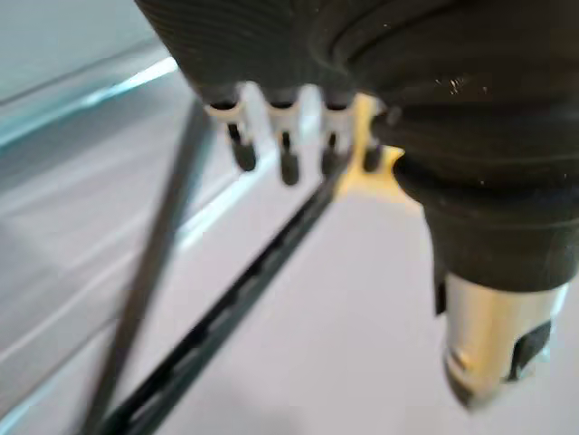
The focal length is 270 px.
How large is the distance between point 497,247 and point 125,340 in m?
0.299

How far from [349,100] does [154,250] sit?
8.58 inches

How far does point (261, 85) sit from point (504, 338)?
0.383 ft

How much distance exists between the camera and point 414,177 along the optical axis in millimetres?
70

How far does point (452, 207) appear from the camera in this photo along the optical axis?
63 millimetres

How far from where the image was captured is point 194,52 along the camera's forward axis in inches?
3.62

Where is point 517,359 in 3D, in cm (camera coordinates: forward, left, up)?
(8.0, -6.5, -4.0)

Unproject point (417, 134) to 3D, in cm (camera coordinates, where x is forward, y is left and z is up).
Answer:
(6.2, -2.7, 2.0)

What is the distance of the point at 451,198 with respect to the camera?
63 millimetres

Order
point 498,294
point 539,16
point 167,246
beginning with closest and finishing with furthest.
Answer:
point 539,16
point 498,294
point 167,246

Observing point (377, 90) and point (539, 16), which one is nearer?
point (539, 16)

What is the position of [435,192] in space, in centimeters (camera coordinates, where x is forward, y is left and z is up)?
(6.6, -3.3, 0.8)

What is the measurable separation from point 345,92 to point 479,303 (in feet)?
0.335

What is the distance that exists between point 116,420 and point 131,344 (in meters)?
0.066

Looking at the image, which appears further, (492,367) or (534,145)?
(492,367)

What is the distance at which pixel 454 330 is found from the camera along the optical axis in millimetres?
81

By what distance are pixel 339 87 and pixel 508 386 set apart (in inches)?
4.68

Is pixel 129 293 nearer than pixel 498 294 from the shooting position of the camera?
No

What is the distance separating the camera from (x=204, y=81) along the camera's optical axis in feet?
0.339

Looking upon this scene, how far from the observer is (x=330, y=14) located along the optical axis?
0.064m

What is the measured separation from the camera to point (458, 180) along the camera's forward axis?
0.203 ft

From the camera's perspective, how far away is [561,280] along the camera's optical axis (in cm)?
6.0

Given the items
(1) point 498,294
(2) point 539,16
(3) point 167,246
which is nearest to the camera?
(2) point 539,16
